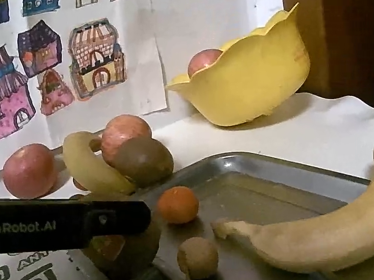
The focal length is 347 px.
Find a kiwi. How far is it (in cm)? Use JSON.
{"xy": [125, 261], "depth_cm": 20.3}
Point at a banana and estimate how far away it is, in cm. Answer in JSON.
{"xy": [347, 224], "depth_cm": 19.7}
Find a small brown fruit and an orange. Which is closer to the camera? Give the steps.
Small brown fruit: at (198, 257), depth ≈ 20.6 cm
Orange: at (179, 204), depth ≈ 27.3 cm
Depths: 20.6 < 27.3
Closer to the camera: small brown fruit
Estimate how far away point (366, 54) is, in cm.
62.0
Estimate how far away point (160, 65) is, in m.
0.49
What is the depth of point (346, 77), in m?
0.59
